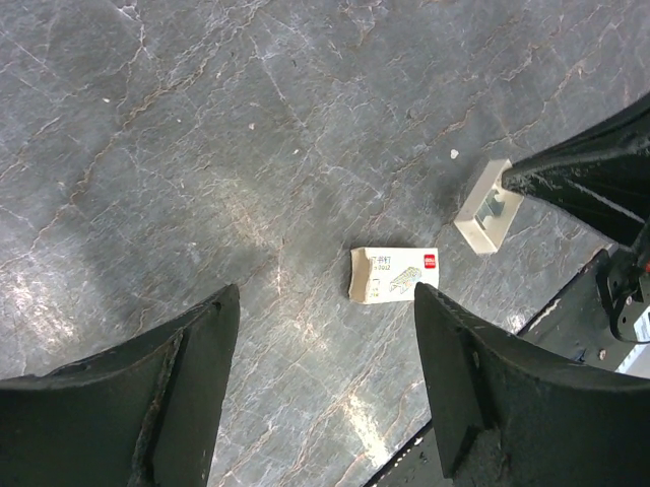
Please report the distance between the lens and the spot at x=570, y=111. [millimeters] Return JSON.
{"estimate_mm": 319}
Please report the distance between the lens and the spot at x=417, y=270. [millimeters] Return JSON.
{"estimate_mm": 231}
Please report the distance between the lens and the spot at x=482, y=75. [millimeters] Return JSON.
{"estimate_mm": 269}
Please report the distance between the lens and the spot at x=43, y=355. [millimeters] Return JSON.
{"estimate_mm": 162}
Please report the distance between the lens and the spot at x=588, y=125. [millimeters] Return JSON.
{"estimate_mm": 332}
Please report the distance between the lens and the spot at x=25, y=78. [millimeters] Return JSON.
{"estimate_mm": 152}
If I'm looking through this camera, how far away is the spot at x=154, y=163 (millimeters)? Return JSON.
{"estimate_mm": 176}
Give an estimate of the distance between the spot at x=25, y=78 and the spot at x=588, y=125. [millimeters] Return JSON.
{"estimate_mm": 382}
